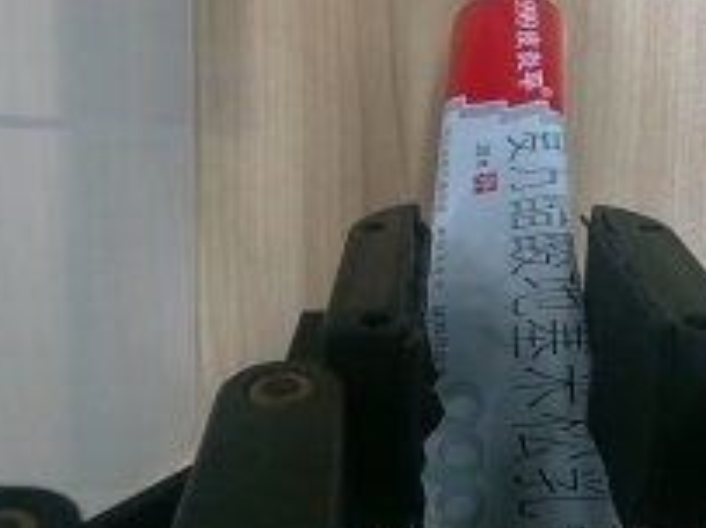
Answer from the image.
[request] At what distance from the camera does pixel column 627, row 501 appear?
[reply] 8.1 centimetres.
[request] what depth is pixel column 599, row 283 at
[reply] 9.1 centimetres.
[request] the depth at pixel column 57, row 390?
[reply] 20.5 centimetres.
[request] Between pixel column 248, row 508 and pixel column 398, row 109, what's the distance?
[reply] 12.2 centimetres.
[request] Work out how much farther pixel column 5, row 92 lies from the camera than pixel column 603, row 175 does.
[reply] 3.8 centimetres.
